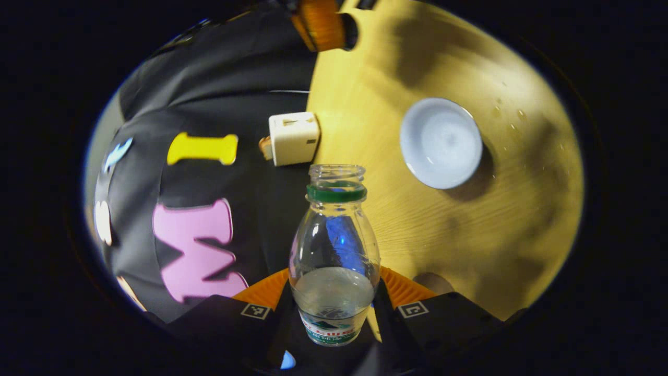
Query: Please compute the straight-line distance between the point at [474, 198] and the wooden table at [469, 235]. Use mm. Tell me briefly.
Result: About 41 mm.
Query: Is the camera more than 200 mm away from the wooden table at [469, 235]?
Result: No.
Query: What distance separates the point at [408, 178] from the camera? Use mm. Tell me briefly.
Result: It's 203 mm away.
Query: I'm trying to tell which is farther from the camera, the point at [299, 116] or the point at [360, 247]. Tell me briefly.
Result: The point at [299, 116] is the more distant one.
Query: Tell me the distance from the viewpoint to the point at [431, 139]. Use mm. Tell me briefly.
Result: Close to 107 mm.
